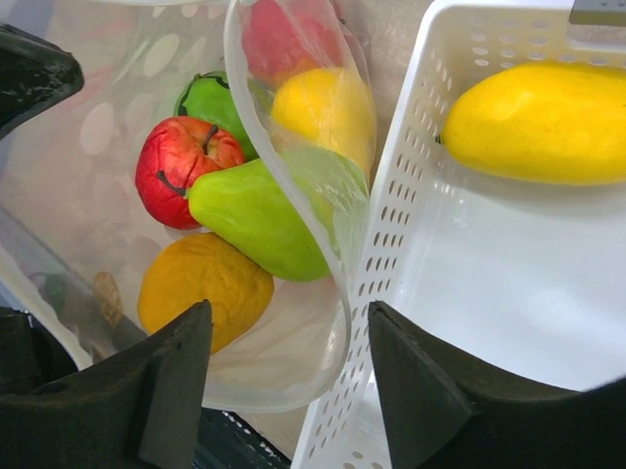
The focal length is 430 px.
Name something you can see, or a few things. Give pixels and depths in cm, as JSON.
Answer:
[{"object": "small glossy toy fruits", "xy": [259, 220], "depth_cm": 20.2}, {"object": "white perforated plastic tray", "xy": [421, 194], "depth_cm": 28.7}]

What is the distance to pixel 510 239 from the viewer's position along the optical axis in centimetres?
27.2

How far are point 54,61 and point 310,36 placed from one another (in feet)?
0.513

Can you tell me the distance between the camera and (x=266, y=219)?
0.201m

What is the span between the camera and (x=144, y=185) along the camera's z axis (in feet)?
0.792

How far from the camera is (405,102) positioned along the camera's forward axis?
22.1cm

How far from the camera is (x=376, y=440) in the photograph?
30.2 cm

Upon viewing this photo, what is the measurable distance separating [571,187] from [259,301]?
0.197 meters

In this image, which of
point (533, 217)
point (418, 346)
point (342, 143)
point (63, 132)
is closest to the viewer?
point (418, 346)

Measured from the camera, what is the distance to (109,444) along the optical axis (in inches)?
2.49

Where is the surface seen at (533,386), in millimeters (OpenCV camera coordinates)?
(39, 27, 77)

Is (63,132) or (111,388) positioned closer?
(111,388)

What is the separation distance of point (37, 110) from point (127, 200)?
0.981 feet

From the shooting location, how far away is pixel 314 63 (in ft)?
0.827

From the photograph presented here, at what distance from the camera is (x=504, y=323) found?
273 mm

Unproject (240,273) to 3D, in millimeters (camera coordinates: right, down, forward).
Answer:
(-38, 20, 219)

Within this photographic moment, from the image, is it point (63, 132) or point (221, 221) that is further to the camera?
point (63, 132)

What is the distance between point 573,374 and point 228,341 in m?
0.205
